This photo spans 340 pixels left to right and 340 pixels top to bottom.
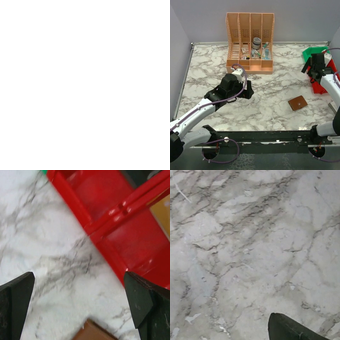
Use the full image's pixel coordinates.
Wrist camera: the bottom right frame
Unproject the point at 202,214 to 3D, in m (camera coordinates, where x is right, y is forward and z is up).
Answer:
(-0.057, 0.302, 0.044)

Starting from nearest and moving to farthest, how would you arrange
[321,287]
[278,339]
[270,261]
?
[278,339]
[270,261]
[321,287]

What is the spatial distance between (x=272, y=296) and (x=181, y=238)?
126 millimetres

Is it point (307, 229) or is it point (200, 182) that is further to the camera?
point (307, 229)

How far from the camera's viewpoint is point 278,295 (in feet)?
1.099

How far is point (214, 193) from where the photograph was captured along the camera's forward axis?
1.028 ft

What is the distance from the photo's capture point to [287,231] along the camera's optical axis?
354 millimetres

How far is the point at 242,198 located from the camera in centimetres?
33.0

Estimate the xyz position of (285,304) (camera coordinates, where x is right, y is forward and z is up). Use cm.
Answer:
(3.5, 33.8, -5.9)

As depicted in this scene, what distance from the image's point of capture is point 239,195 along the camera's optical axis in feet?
1.077

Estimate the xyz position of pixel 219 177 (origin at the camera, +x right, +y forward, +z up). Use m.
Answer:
(-0.040, 0.319, 0.086)

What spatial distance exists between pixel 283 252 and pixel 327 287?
7.6 centimetres

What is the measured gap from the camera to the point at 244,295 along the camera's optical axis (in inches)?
12.33

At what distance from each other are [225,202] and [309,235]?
11.7 centimetres

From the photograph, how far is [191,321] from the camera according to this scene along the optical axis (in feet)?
0.913

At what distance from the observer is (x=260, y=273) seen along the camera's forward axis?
0.327 meters

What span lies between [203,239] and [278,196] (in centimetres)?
11.3

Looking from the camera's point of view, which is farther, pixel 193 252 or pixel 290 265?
pixel 290 265

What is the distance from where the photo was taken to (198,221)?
29.9 cm

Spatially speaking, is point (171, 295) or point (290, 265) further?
point (290, 265)

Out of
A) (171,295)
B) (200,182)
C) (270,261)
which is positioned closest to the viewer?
(171,295)

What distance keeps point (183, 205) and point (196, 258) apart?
58 mm

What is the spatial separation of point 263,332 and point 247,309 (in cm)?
3.4
